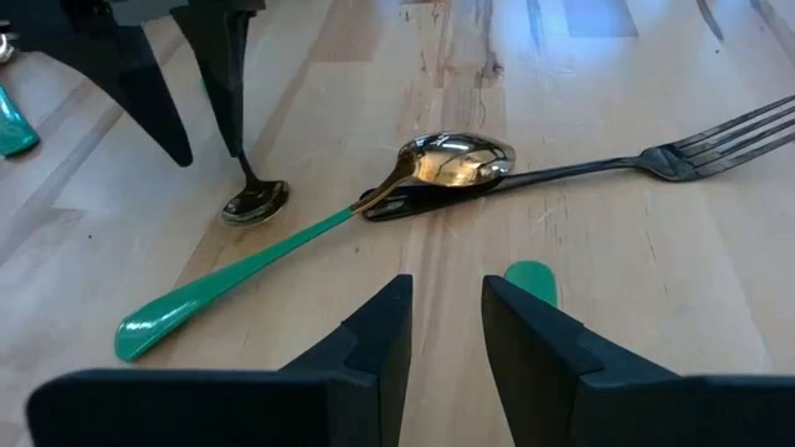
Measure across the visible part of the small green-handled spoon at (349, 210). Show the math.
Physical size ≈ 19.0 cm
Edges: (118, 327), (493, 139)
Apparent size = √((493 - 118)² + (327 - 139)²) = 419 px
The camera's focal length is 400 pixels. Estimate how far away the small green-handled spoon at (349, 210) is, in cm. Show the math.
Distance = focal length · physical size / apparent size = 400 · 19.0 / 419 = 18.1 cm
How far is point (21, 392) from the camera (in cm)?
15.6
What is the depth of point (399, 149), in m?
0.219
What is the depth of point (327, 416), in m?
0.036
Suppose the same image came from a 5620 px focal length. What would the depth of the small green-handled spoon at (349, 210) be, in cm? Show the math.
Distance = focal length · physical size / apparent size = 5620 · 19.0 / 419 = 254.8 cm
